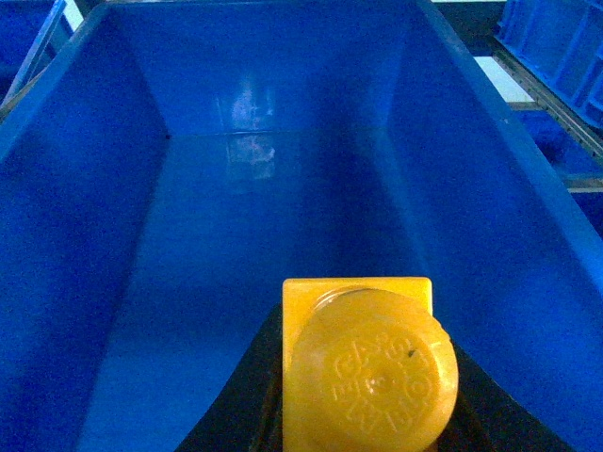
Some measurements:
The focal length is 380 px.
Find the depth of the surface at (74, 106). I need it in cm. 32.2
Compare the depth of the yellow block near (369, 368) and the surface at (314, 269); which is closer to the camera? yellow block near (369, 368)
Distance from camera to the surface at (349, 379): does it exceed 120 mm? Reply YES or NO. NO.
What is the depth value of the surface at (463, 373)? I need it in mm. 71
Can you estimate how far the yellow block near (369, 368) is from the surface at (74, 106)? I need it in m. 0.360
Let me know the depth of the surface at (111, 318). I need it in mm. 341
